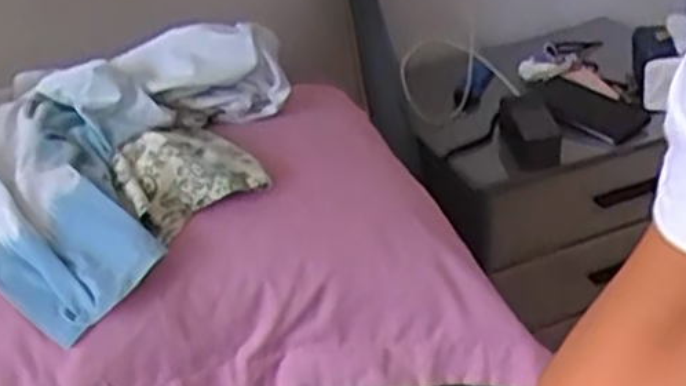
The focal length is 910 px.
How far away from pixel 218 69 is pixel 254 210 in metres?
0.164

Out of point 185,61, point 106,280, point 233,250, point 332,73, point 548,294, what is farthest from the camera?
point 548,294

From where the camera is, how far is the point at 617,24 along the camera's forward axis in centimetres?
155.8

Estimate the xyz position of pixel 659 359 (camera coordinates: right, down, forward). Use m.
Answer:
(0.136, 0.072, 0.395)

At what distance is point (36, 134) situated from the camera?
77.8 centimetres

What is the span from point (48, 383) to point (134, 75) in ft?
0.954

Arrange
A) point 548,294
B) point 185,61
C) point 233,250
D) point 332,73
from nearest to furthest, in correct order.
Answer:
point 233,250 → point 185,61 → point 332,73 → point 548,294

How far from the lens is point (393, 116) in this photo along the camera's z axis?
50.73 inches

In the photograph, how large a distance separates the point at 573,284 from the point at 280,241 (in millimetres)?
730

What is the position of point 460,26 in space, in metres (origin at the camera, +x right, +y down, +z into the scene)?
(0.177, -0.250, 1.383)

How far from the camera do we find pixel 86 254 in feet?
2.303

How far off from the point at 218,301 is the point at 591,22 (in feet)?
3.314

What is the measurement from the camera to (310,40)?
1.126 meters

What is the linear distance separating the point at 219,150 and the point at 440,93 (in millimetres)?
640

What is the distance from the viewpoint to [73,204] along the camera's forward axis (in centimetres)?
72.8

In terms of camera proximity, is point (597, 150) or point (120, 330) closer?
point (120, 330)

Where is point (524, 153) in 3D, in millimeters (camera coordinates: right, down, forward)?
(242, -52, 1227)

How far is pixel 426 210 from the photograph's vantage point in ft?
2.793

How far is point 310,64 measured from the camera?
111.6 cm

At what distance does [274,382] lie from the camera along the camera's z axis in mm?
789

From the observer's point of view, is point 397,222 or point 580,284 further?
point 580,284

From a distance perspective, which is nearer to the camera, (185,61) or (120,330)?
(120,330)

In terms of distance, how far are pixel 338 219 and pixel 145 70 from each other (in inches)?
8.84
